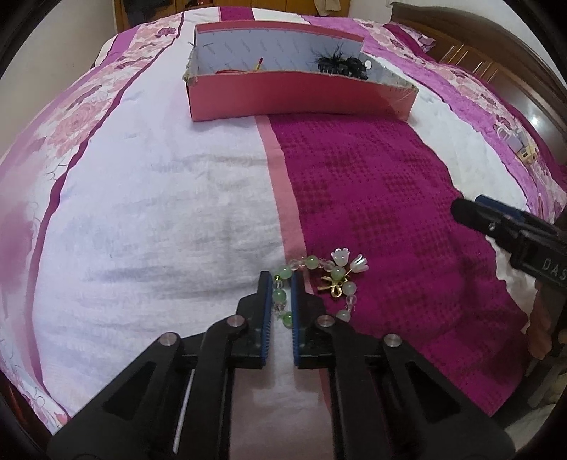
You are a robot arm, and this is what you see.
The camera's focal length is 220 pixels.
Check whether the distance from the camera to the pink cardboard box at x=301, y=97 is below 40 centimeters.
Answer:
yep
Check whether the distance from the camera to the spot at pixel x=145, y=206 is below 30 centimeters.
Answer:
yep
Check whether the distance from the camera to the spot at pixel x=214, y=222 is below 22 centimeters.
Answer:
yep
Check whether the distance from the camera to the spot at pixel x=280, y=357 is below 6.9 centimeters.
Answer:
nope
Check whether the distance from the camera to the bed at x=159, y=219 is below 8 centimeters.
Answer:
nope
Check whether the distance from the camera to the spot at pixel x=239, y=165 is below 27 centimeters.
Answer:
yep
